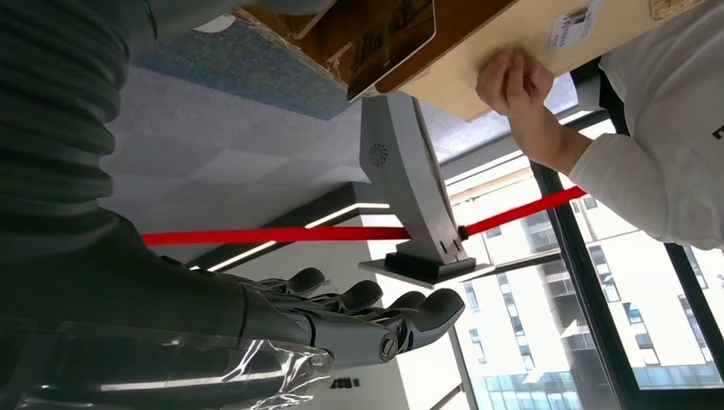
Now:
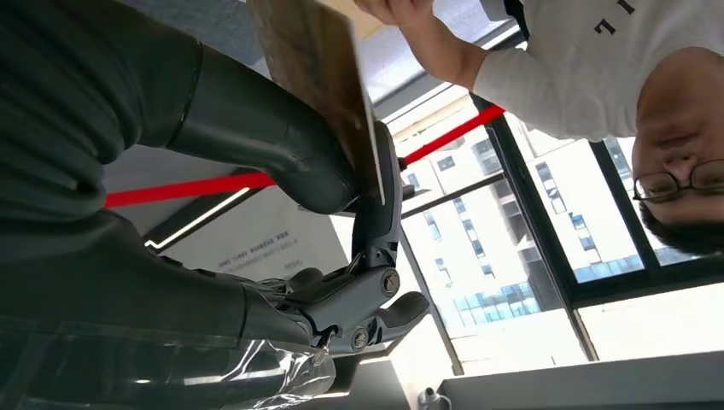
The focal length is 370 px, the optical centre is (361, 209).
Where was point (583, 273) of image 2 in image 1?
[638, 375]
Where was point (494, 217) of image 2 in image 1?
[540, 295]
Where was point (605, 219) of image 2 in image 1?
[667, 318]
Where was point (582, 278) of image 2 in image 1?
[639, 380]
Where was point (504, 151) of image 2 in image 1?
[562, 229]
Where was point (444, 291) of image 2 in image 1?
[475, 366]
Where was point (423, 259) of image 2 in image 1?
[458, 327]
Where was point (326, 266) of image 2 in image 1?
hidden
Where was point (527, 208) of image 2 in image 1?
[577, 292]
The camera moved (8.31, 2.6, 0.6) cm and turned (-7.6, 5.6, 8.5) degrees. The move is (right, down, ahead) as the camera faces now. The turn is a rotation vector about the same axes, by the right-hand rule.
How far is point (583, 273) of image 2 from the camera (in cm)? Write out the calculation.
Match in image 1: (638, 375)
Lens distortion: small
Corrected for the turn = (638, 375) rotated by (7.6, -5.6, -8.5) degrees = (591, 276)
Parallax in x = 591 - 583 = 8 px, too small to triangulate
Depth by eye ≈ 338.1 cm
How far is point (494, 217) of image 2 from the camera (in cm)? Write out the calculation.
Match in image 1: (540, 295)
Lens distortion: small
Corrected for the turn = (540, 295) rotated by (7.6, -5.6, -8.5) degrees = (501, 219)
Parallax in x = 501 - 494 = 7 px, too small to triangulate
Depth by eye ≈ 381.5 cm
